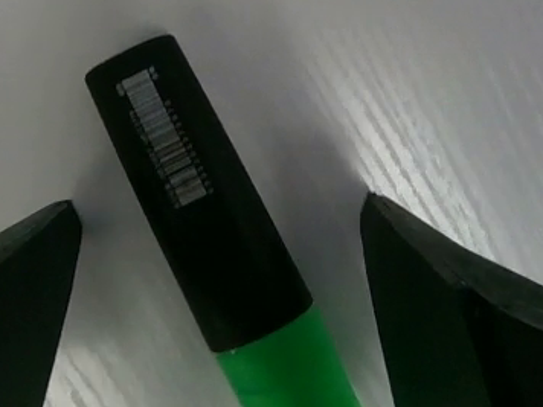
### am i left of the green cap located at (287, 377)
yes

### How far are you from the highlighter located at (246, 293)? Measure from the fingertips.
2.3 cm.

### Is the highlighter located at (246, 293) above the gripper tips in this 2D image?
No.

